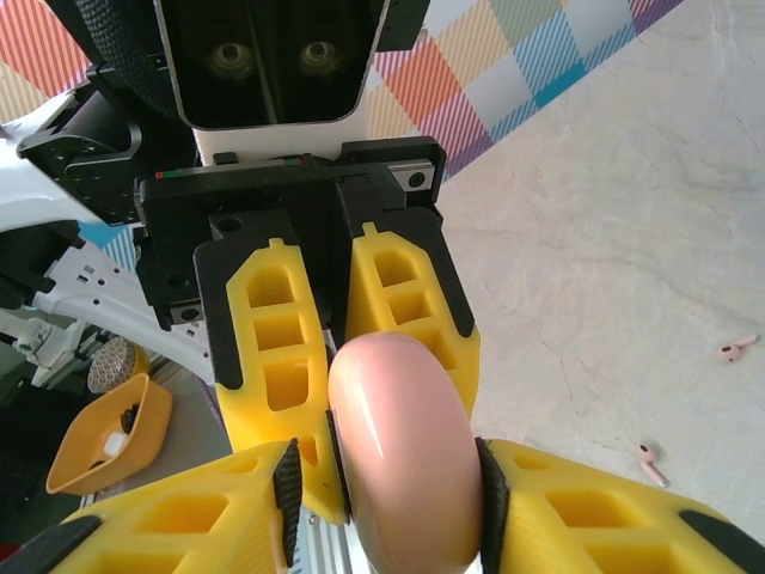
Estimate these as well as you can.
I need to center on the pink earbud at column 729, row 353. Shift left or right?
right
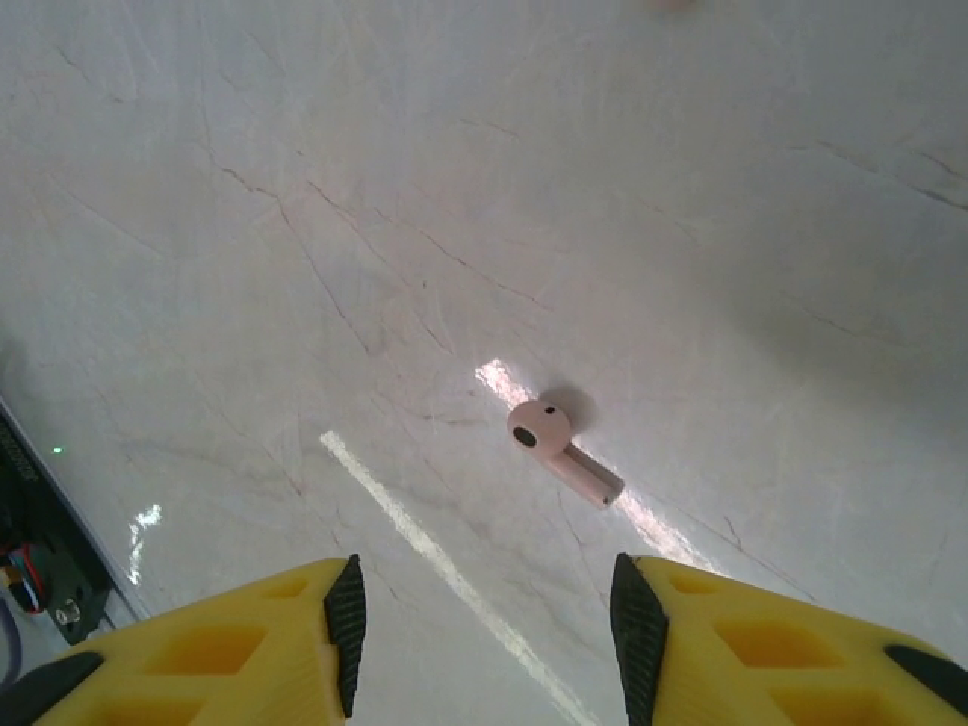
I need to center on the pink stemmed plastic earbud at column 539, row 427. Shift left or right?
right
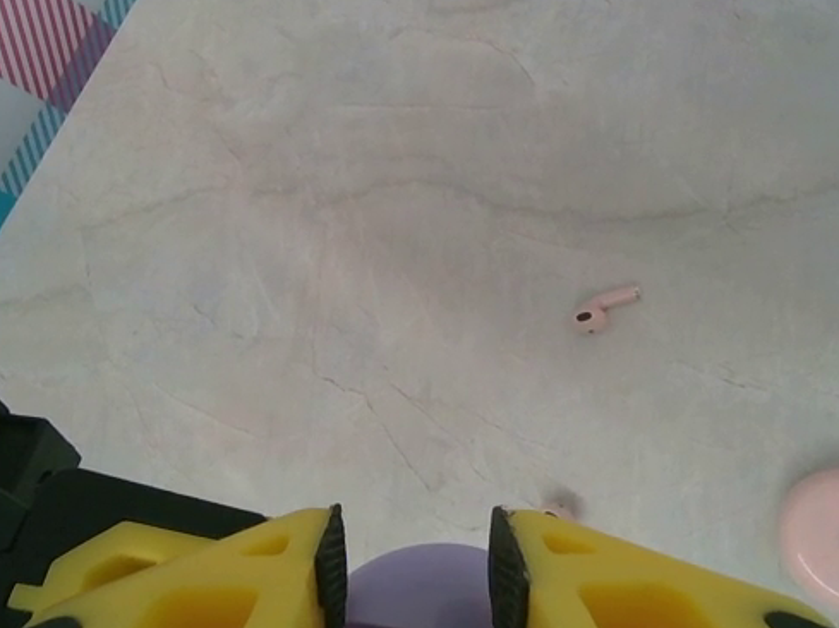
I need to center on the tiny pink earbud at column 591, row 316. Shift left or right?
right
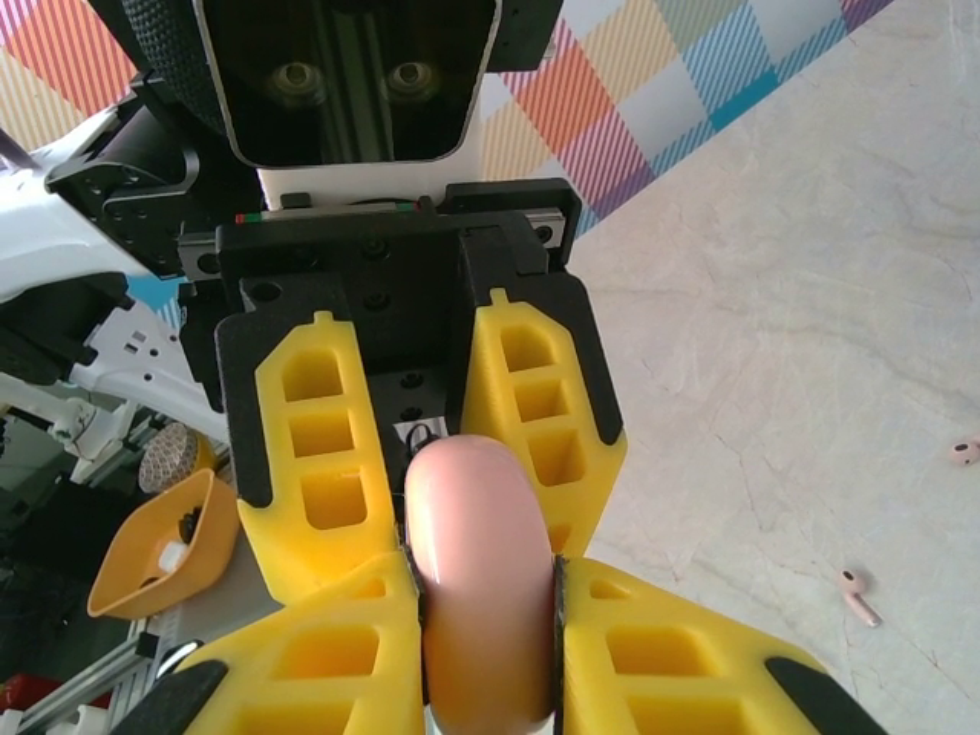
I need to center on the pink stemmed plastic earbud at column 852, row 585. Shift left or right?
right
